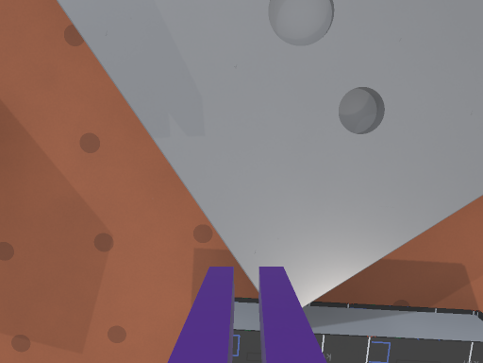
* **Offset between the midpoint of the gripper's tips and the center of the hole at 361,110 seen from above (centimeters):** 6 centimeters
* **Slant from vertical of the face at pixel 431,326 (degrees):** 0 degrees
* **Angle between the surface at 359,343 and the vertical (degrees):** 90 degrees
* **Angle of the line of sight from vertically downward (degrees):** 9 degrees
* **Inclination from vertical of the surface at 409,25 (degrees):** 90 degrees
